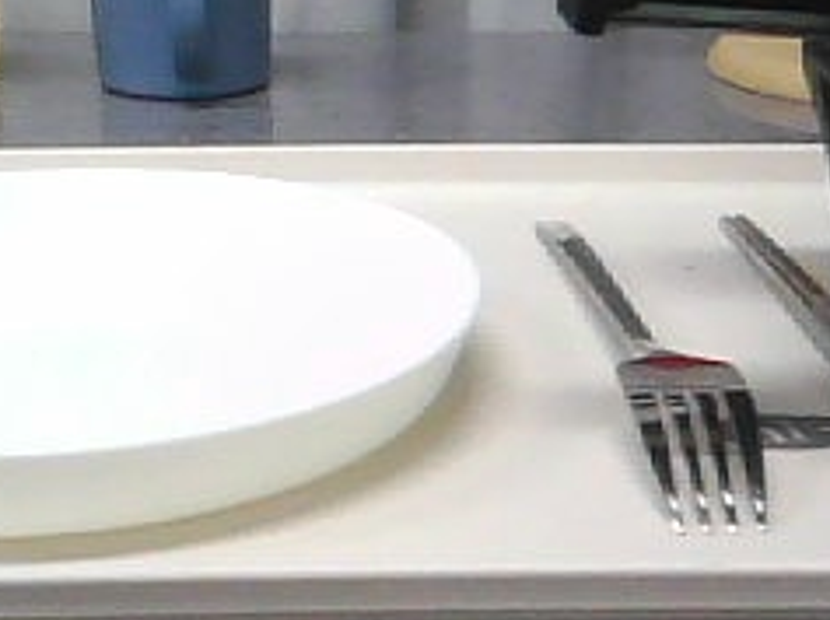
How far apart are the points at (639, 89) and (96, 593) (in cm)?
60.7
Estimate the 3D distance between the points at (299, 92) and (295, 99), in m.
0.004
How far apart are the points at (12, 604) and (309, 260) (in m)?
0.187
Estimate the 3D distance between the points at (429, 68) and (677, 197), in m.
0.362
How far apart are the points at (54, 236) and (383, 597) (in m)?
0.215
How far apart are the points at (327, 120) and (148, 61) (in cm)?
16.9
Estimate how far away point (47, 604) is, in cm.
26.0
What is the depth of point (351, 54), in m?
0.775
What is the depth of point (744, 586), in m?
0.260
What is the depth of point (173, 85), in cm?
63.1
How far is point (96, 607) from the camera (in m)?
0.261
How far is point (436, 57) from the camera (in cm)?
83.4
